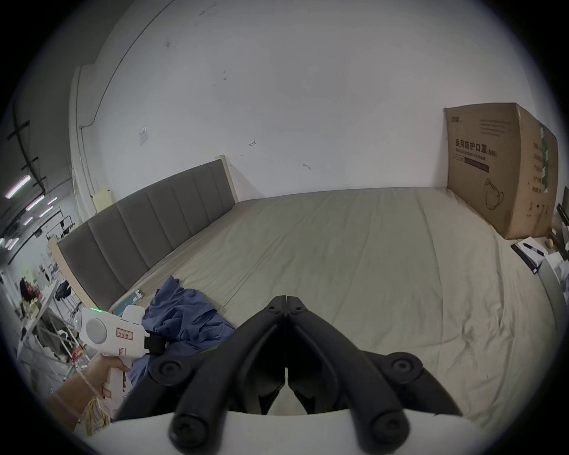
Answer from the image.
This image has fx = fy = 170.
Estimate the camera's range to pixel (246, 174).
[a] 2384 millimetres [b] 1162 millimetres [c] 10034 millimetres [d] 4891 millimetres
b
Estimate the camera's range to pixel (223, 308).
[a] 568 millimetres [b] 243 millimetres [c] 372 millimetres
c
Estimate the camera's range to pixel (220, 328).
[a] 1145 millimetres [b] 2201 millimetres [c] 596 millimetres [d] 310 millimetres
d
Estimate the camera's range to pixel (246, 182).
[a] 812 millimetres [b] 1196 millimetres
b
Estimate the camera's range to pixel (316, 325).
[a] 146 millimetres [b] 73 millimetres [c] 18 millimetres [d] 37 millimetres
b
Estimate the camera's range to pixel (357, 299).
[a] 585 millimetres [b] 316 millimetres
b
